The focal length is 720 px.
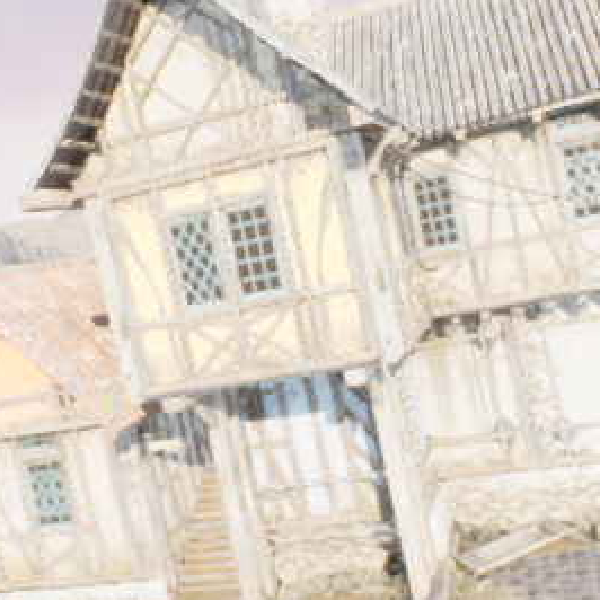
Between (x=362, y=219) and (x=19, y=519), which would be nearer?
(x=362, y=219)

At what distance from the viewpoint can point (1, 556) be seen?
46.6 feet

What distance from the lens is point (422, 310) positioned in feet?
38.4

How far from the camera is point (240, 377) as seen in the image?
10069 millimetres

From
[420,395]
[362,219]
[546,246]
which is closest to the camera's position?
[362,219]

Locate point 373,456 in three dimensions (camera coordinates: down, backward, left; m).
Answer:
(2.51, -12.00, -1.21)

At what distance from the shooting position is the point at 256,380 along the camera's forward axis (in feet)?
32.8

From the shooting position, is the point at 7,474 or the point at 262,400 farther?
the point at 7,474

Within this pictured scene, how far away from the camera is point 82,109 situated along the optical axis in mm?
9551

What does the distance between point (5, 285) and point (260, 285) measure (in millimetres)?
5871

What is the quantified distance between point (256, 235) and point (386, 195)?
6.87 ft

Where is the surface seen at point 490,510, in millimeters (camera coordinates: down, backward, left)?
(3657, -12948, -3366)

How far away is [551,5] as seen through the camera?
39.5 ft

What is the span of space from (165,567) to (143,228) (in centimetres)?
661

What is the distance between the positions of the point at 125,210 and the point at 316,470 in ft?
17.6

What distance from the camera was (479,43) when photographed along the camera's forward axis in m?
12.2

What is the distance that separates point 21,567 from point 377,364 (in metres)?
8.77

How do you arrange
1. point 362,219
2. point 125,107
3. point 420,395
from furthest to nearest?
point 420,395, point 125,107, point 362,219

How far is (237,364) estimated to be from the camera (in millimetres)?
10127

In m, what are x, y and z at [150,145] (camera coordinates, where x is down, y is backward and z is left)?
(-2.19, -10.00, 2.09)

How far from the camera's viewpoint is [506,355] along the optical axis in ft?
41.6

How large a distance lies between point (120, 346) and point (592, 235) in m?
7.53

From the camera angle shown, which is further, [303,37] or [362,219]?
[303,37]
